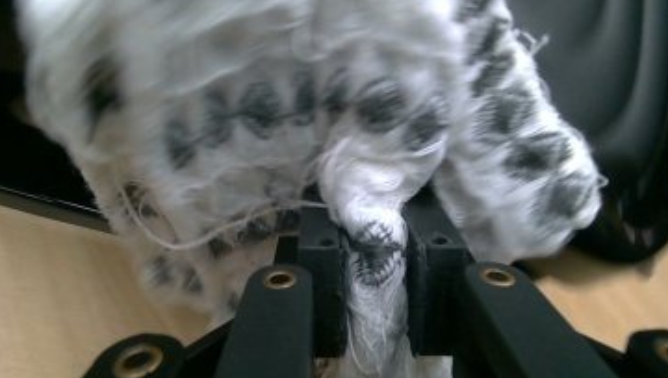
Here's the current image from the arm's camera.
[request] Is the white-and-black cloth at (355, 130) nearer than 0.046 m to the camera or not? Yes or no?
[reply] no
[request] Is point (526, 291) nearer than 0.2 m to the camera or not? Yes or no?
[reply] yes
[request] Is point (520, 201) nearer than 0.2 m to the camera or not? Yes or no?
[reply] yes
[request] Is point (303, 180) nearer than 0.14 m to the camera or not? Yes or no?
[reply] yes
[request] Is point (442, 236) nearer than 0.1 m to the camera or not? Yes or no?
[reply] yes
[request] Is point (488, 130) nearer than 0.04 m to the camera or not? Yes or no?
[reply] no
